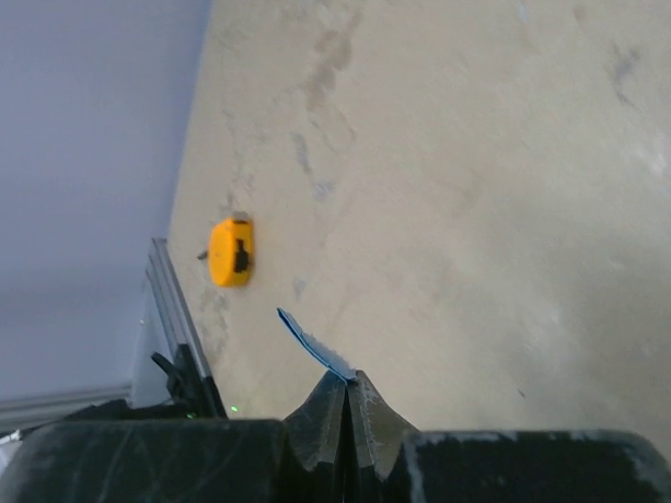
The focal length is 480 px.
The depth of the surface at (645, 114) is 144 millimetres.
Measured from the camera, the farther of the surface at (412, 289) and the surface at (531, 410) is the surface at (412, 289).
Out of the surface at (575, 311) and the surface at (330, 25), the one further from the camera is the surface at (330, 25).
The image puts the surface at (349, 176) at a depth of 282 millimetres.
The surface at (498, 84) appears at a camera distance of 192 millimetres.
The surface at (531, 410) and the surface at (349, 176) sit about 163 millimetres from each other.
